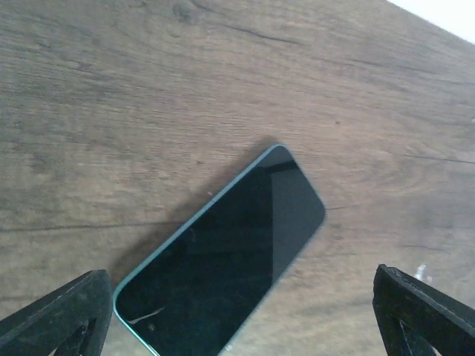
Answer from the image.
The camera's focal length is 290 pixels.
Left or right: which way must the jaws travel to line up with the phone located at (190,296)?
Left
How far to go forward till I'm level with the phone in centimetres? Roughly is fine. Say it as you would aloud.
Five centimetres
